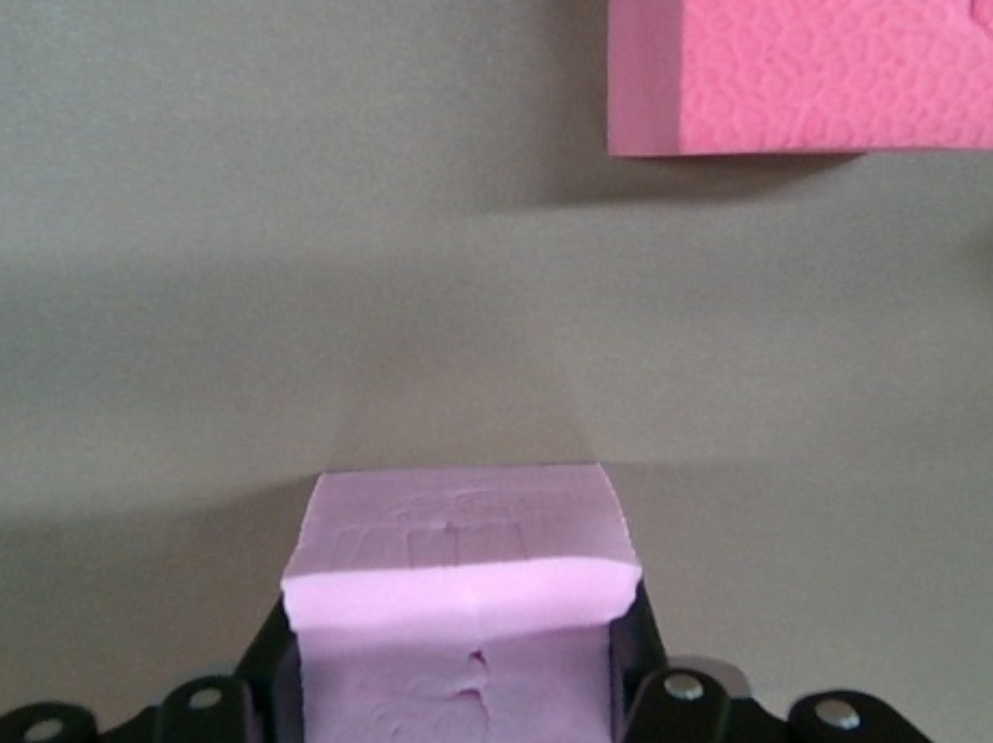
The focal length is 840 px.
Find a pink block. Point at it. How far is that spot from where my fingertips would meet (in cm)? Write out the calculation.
Where the fingertips would meet: at (465, 612), depth ≈ 16.4 cm
Pink block: at (455, 597), depth ≈ 13.4 cm
Ahead = object depth − fingertip depth = 13.4 − 16.4 = -3.0 cm
Right of the fingertips ≈ 0.0 cm
Down from the fingertips ≈ -1.3 cm
Distance = √(ahead² + right² + down²) = √((-3.0)² + 0.0² + (-1.3)²) = 3.3 cm
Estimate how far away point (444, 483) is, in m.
0.173
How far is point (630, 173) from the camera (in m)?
0.180
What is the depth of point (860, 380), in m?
0.194
